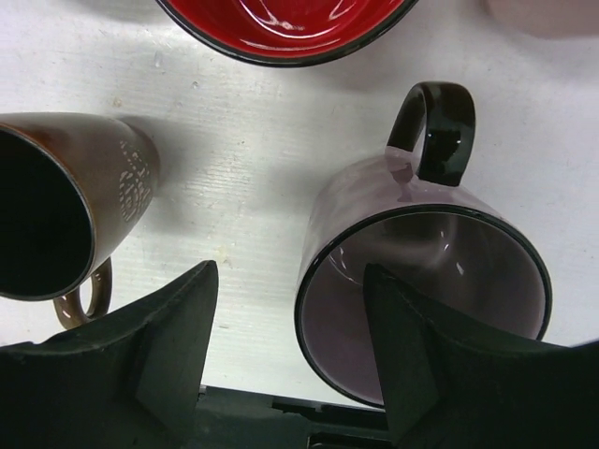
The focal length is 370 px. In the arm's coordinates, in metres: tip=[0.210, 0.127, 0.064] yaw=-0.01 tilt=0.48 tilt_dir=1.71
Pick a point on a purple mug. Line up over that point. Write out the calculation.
Purple mug: at (396, 210)
Going straight down, the gripper lands at: (300, 213)
Gap right in the image ~ 0.035 m
Gap up in the image ~ 0.035 m
Image right, in the arm's axes = (cos(yaw), sin(yaw)) = (cos(-0.01), sin(-0.01)) = (1.000, -0.010)
Image up, in the arm's axes = (-sin(yaw), cos(yaw)) = (0.010, 1.000)
Move = gap right * image right + gap up * image up = 0.035 * (1.000, -0.010) + 0.035 * (0.010, 1.000) = (0.035, 0.035) m
New position = tip + move = (0.210, 0.127) + (0.035, 0.035) = (0.245, 0.162) m
Length of the move = sqrt(0.035**2 + 0.035**2) = 0.049 m
Lined up already (within 0.02 m)? 0.049 >= 0.02, so no
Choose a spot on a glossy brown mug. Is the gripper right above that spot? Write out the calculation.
Glossy brown mug: at (80, 172)
Going straight down, the gripper lands at: (300, 213)
Gap right in the image ~ -0.067 m
Gap up in the image ~ 0.043 m
Image right, in the arm's axes = (cos(yaw), sin(yaw)) = (cos(-0.01), sin(-0.01)) = (1.000, -0.010)
Image up, in the arm's axes = (-sin(yaw), cos(yaw)) = (0.010, 1.000)
Move = gap right * image right + gap up * image up = -0.067 * (1.000, -0.010) + 0.043 * (0.010, 1.000) = (-0.067, 0.044) m
New position = tip + move = (0.210, 0.127) + (-0.067, 0.044) = (0.143, 0.171) m
Length of the move = sqrt((-0.067)**2 + 0.044**2) = 0.080 m
Lined up (within 0.02 m)? 0.080 >= 0.02, so no
